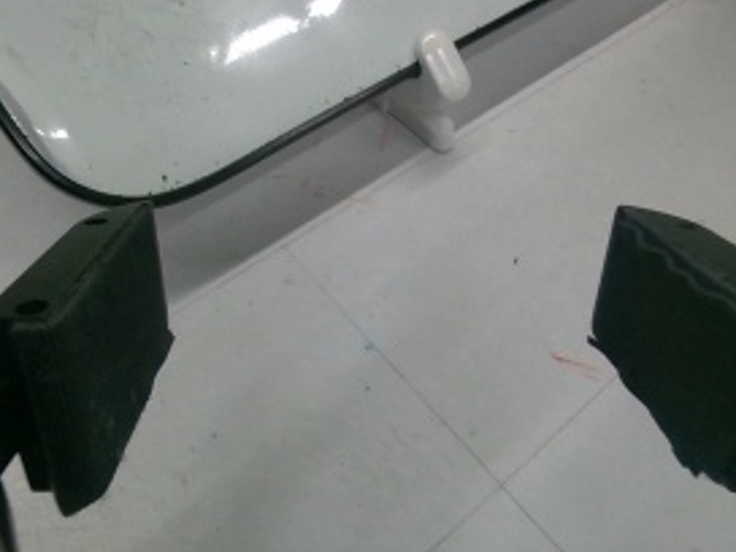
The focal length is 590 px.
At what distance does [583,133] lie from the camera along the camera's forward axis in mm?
215

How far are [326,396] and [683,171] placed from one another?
14.9cm

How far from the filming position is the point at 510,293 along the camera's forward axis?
6.93 inches

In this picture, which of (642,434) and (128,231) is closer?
(128,231)

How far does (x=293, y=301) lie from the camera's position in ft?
0.555

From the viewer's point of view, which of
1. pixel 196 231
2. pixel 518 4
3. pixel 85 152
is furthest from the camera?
pixel 518 4

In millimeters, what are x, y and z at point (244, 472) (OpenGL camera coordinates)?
(-30, -48, -141)

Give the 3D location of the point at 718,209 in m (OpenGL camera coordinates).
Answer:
(0.117, 0.022, -0.200)

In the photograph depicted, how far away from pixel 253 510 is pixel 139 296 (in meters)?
0.070

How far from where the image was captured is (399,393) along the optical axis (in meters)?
0.156

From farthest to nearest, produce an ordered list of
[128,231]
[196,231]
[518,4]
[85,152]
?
[518,4] > [196,231] > [85,152] > [128,231]

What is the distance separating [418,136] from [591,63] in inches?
3.35

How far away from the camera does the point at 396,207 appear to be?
191 millimetres

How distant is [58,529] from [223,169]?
0.316ft

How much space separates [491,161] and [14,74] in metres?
0.144

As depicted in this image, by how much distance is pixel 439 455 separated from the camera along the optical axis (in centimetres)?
14.8

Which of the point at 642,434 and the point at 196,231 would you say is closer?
the point at 642,434

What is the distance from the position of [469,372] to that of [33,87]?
0.129 meters

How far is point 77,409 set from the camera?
71 millimetres

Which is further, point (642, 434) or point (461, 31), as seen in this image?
point (461, 31)

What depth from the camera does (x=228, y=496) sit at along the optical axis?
0.452 feet

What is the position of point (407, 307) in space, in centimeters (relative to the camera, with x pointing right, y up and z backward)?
(1.1, -0.9, -17.1)

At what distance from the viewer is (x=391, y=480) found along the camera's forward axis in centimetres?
14.3
